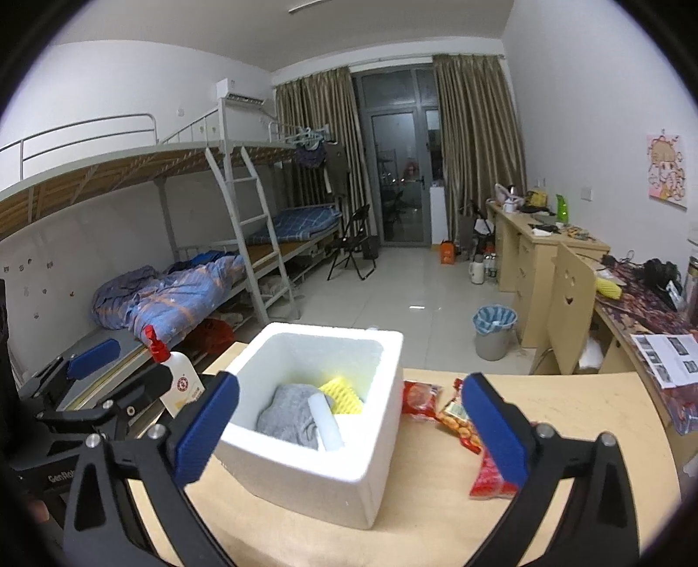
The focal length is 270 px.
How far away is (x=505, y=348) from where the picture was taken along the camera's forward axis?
1.412 meters

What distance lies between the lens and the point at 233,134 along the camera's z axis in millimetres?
2649

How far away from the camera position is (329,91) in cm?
287.1

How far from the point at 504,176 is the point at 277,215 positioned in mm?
3062

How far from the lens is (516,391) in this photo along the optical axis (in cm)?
36.1

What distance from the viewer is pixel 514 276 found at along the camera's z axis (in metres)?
2.093

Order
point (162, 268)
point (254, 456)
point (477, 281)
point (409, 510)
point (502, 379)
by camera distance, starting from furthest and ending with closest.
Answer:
1. point (477, 281)
2. point (162, 268)
3. point (502, 379)
4. point (409, 510)
5. point (254, 456)

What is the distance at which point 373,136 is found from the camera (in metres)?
3.191

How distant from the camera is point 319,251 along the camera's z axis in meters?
3.246

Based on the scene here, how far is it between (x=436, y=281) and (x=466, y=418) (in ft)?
7.851

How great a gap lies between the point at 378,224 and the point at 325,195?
0.867 meters

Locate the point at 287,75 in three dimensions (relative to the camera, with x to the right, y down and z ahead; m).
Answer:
(-0.936, -3.342, 2.928)

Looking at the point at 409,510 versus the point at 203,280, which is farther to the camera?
the point at 203,280

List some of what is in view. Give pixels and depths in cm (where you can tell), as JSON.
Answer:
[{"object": "crumpled grey cloth", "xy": [288, 415], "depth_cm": 28.5}, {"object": "yellow foam mesh sleeve", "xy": [343, 395]}, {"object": "white foam roll", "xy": [326, 421], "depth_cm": 27.5}]

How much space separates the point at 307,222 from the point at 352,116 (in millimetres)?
1609

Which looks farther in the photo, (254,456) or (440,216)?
(440,216)

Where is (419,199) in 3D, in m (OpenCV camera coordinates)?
(0.950, -1.331, 3.390)

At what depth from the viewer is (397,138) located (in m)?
3.120
